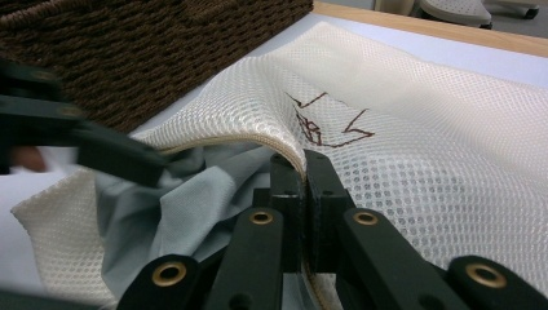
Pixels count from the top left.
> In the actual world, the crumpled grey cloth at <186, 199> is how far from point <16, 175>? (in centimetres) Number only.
23.5
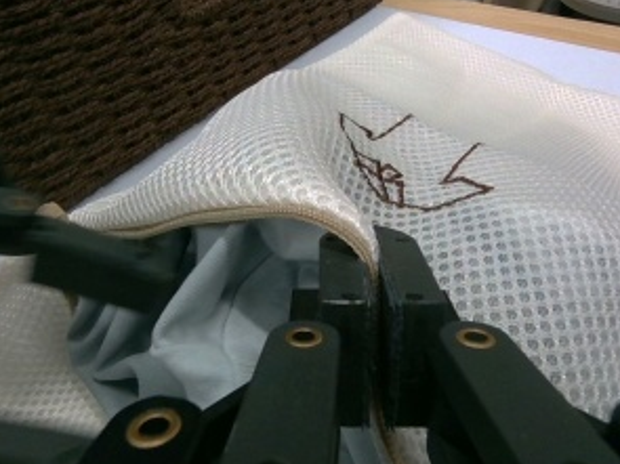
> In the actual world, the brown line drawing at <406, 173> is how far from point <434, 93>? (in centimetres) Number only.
14.7
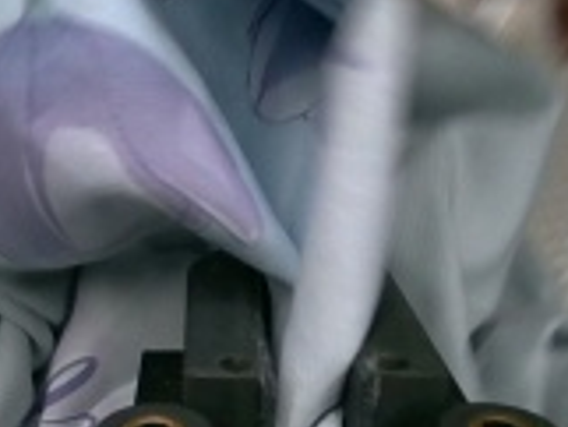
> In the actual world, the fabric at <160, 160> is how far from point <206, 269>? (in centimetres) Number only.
1.7
